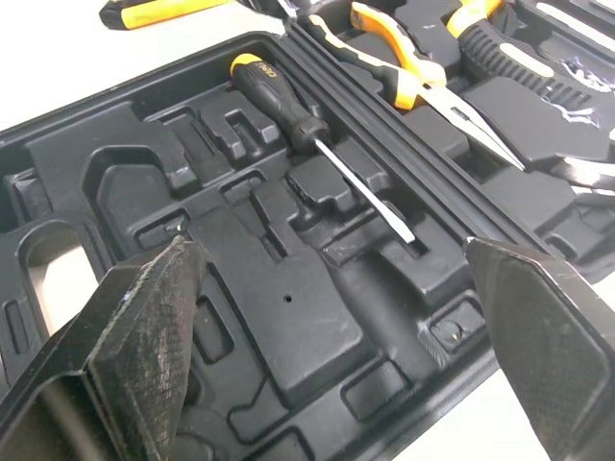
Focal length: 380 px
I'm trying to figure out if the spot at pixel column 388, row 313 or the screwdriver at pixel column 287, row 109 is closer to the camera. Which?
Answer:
The spot at pixel column 388, row 313
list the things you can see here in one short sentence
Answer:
there's an open black tool case, screwdrivers, pliers, some other hand tools and two dark gripper fingers on a white surface.
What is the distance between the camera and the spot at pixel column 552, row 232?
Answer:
About 6.7 in
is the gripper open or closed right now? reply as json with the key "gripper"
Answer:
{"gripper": "open"}
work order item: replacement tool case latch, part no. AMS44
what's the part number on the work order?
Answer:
it's AMS44
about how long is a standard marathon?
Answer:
about 42 km, or 26 miles
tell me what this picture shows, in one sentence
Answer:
a gripper's two fingers reach over an open black plastic tool case that has some tools in it and a lot of empty molded slots.
